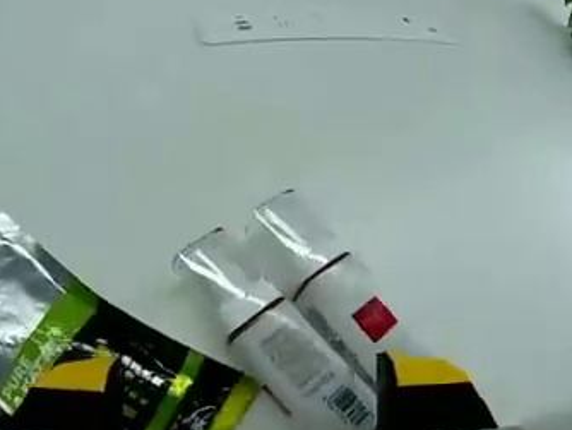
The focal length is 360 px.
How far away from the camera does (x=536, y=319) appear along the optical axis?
18.5 cm

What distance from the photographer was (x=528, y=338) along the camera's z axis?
6.99 inches

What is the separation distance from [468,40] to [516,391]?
0.40 meters

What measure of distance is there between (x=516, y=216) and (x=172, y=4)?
353mm

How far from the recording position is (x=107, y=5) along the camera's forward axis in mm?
282

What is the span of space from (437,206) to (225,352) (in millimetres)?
153

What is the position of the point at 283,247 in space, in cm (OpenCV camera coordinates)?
(-0.1, 1.4, 15.4)

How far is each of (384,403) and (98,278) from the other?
13.6 cm

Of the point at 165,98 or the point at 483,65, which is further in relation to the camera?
the point at 483,65

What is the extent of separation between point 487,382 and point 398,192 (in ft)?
0.41

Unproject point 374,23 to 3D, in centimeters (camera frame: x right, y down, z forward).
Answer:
(9.8, -20.1, 33.8)

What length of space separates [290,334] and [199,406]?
5.0 centimetres

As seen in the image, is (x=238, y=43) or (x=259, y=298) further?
(x=238, y=43)

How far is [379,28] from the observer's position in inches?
13.13

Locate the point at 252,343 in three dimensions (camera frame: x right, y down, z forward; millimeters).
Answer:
(-12, 48, 129)

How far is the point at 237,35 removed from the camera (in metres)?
0.28

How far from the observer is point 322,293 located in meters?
0.14

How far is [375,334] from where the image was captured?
13.6cm

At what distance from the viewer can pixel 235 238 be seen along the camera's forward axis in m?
0.18

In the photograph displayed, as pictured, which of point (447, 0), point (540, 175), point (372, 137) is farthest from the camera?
point (447, 0)

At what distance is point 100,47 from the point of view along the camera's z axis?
0.24m

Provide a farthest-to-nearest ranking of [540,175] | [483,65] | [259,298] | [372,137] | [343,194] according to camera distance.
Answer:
[483,65] → [540,175] → [372,137] → [343,194] → [259,298]
